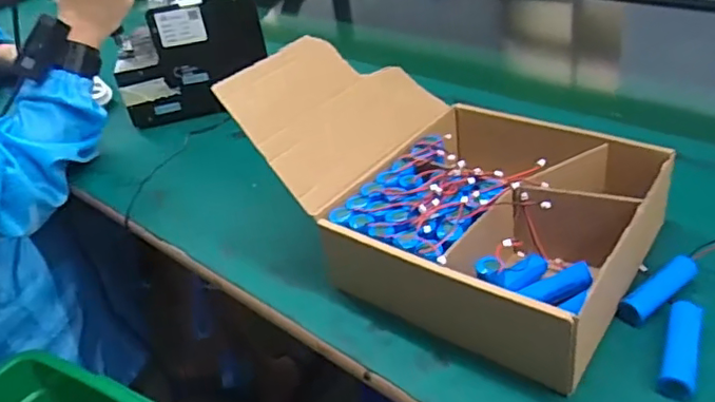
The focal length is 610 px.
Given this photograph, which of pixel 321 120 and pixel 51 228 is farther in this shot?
pixel 51 228

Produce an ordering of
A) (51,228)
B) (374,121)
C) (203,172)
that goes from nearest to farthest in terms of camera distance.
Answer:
(374,121) → (203,172) → (51,228)

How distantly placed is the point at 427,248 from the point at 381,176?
105 millimetres

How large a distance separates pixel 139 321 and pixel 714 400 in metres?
0.874

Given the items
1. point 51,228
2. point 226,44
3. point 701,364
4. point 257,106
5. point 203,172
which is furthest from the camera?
point 51,228

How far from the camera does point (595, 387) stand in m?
0.384

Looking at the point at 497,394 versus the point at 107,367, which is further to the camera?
the point at 107,367

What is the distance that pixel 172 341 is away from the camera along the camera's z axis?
1.071 metres

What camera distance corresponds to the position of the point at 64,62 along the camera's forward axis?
2.205 feet

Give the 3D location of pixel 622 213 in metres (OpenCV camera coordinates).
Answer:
(0.186, 0.009, 0.422)

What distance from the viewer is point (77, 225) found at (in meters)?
0.906

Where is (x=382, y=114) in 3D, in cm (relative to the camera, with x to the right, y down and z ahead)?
(2.2, -7.5, 52.4)

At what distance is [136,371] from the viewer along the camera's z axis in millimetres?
1014

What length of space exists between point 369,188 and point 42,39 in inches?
15.97

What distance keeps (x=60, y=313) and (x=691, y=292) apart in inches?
31.72

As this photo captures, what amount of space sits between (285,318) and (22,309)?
0.540 meters

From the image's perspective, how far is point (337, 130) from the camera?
495 millimetres

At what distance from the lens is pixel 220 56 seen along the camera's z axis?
73.0 cm

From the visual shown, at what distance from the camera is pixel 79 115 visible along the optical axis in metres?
0.684

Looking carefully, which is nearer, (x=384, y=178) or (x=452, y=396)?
(x=452, y=396)

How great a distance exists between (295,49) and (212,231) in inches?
7.58

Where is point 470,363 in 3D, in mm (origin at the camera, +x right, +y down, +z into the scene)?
(76, 108, 409)

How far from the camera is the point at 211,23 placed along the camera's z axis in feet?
2.331
